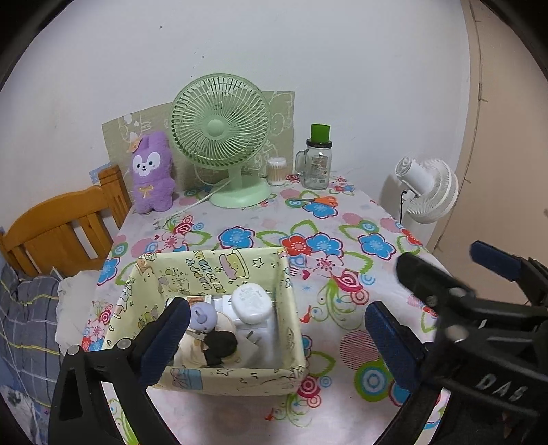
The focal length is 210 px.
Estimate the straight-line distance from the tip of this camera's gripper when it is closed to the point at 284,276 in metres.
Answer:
0.09

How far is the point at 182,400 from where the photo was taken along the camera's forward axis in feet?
0.60

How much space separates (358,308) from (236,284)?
18.3cm

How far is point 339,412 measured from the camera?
0.17 meters

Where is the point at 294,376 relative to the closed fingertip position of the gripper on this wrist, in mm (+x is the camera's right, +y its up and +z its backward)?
(14, -72, -8)

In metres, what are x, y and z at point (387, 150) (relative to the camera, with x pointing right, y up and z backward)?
(0.464, 0.372, -0.737)

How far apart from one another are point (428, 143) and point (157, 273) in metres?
1.17

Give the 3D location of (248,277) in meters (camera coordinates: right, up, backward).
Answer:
(-0.036, -0.049, -0.269)

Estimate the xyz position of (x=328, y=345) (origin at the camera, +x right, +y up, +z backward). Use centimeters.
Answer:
(6.9, -14.0, -24.8)

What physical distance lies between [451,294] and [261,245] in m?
0.36

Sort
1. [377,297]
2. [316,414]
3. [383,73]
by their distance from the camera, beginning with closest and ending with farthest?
[316,414] < [377,297] < [383,73]

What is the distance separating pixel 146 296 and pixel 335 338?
260 millimetres

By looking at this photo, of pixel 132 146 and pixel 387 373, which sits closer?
pixel 387 373

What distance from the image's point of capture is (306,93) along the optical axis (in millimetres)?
539

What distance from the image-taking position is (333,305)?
29.7 cm

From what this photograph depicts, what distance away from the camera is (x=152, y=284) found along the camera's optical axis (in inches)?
9.84

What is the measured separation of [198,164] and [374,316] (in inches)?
17.91

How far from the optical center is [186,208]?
1.715 ft

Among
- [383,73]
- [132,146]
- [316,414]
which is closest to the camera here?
[316,414]

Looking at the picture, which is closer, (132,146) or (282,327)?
(282,327)

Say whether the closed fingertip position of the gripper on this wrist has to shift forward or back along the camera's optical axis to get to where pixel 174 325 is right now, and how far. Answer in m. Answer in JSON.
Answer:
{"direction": "back", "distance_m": 0.040}

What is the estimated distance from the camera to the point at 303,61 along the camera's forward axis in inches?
18.21

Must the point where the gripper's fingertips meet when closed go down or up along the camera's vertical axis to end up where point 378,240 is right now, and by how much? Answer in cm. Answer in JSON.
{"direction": "up", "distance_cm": 3.2}

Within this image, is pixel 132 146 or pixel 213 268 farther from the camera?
pixel 132 146

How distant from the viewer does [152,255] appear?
241mm

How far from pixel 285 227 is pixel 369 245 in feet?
0.59

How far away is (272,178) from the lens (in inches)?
24.31
